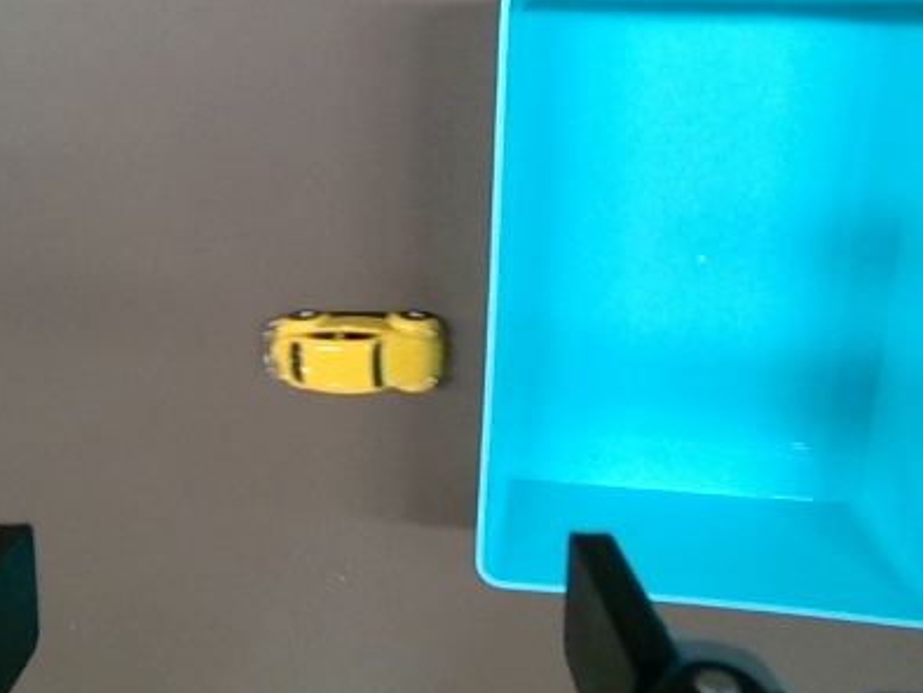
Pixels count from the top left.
1. What distance separates the yellow beetle car seen at 324,352 from the camera (inches)?
around 21.5 inches
